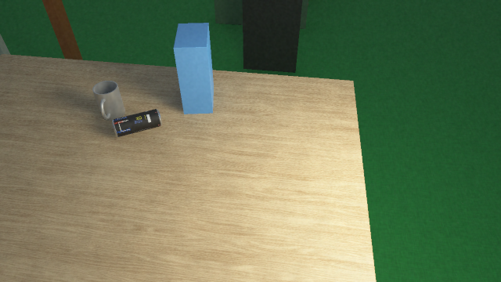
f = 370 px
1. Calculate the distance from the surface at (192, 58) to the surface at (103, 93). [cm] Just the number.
32.4
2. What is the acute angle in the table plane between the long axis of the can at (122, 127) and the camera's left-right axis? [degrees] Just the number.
23
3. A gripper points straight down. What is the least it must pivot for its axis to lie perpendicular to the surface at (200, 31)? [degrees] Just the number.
0
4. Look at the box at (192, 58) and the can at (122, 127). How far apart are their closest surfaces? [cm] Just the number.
7.4
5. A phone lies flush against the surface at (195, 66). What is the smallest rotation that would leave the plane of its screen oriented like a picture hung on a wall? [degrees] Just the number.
0
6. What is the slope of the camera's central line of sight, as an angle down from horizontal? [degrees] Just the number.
43
